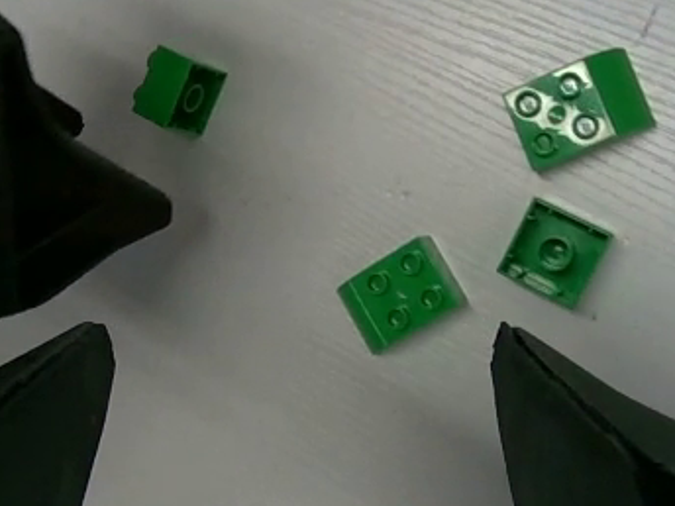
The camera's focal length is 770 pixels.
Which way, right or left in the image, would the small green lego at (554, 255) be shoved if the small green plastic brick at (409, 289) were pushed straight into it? Right
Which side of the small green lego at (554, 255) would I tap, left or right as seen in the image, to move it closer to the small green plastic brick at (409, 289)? Right
